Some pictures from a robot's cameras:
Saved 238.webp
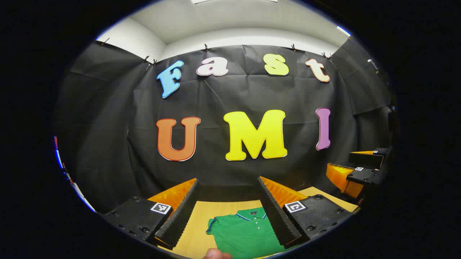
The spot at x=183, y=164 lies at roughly fifty-eight centimetres from the camera.
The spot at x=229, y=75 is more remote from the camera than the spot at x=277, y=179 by nine centimetres.
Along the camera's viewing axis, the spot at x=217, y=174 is fifty-seven centimetres out.
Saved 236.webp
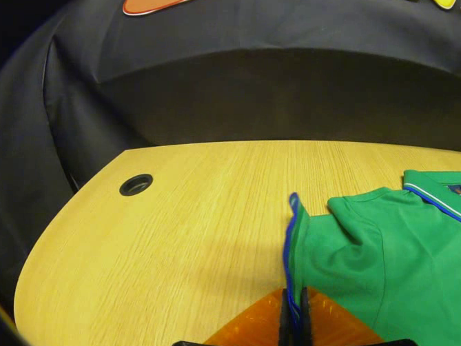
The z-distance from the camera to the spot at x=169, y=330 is twelve centimetres.
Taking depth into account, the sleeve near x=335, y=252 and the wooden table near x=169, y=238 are sixteen centimetres apart.
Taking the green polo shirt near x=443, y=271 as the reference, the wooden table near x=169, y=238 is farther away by eleven centimetres.
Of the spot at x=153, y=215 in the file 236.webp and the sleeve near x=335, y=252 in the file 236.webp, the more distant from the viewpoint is the spot at x=153, y=215 in the file 236.webp.
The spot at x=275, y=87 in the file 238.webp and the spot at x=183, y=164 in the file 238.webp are seventy-five centimetres apart.
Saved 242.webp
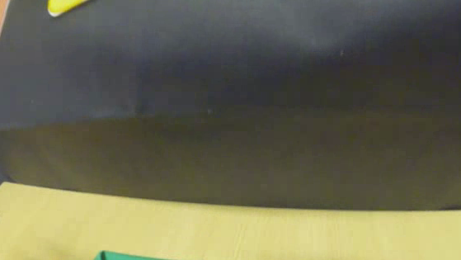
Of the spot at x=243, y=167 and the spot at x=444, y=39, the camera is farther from the spot at x=243, y=167.
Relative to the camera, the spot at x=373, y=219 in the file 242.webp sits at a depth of twenty-nine centimetres.
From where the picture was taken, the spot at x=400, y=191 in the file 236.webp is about nineteen centimetres away.
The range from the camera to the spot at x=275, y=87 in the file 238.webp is sixty-two centimetres.
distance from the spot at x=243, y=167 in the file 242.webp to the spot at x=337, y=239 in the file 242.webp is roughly fifteen centimetres
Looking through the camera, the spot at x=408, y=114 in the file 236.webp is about twenty-six centimetres away.
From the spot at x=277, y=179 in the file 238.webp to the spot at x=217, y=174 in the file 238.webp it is thirty-three centimetres.
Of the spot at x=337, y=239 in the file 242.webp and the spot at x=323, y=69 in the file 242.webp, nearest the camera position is the spot at x=323, y=69 in the file 242.webp.
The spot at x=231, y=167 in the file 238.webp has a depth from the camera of fifty-seven centimetres.
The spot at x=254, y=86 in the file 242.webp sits twenty-two centimetres from the camera.
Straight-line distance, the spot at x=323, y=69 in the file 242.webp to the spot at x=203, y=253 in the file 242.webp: twenty-six centimetres.
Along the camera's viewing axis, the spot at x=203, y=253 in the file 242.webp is twenty-eight centimetres out.
